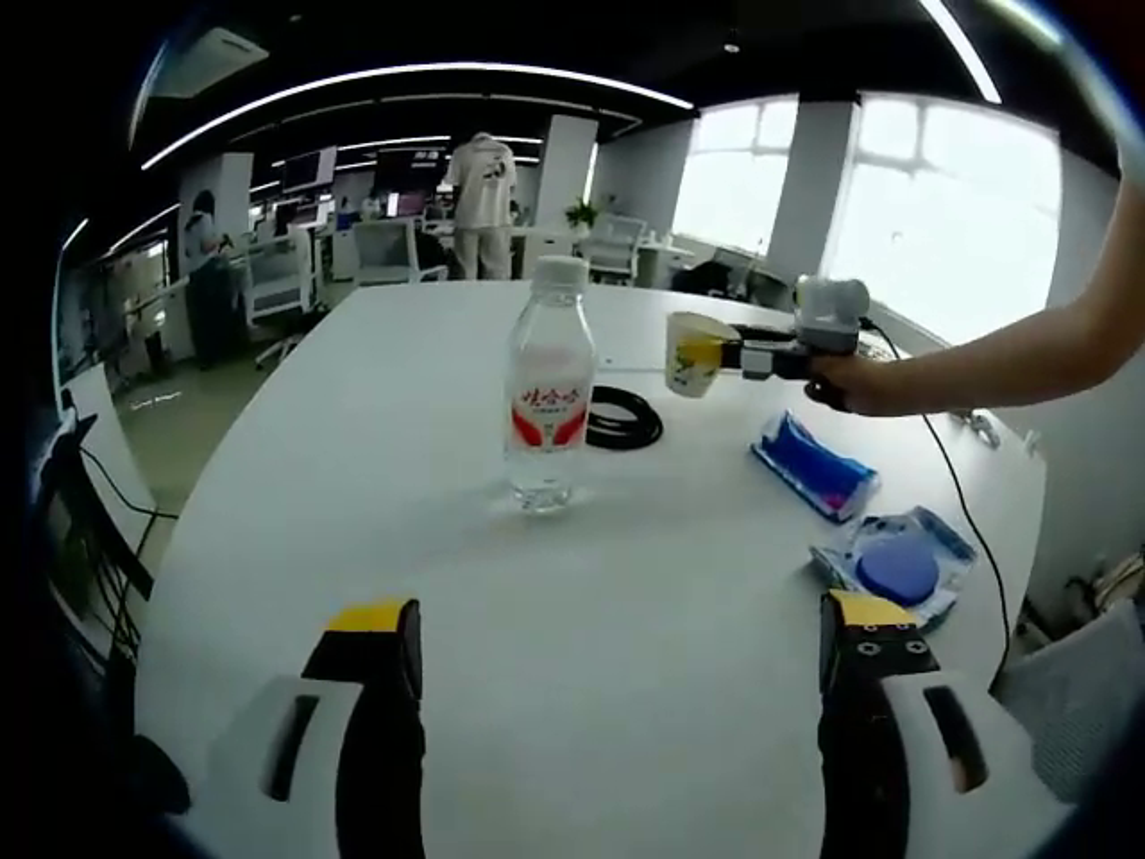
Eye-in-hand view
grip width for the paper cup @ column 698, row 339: 6.0 centimetres
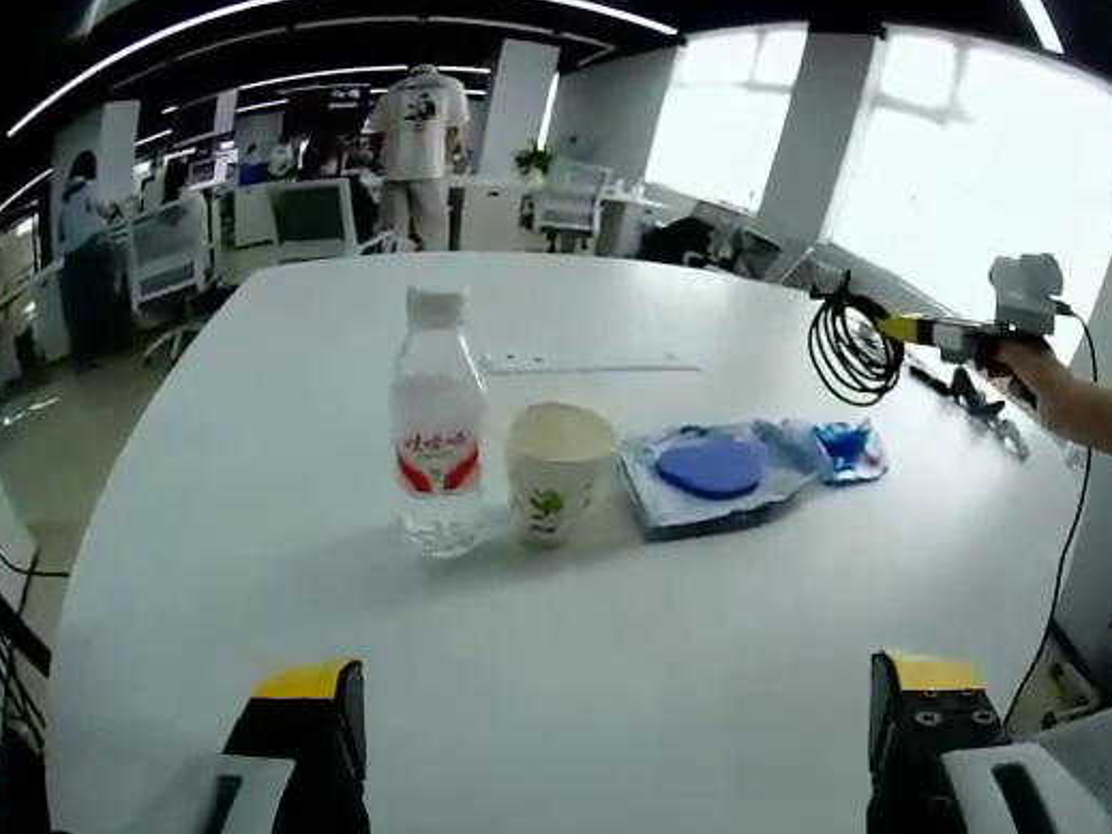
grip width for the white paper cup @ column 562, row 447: 6.0 centimetres
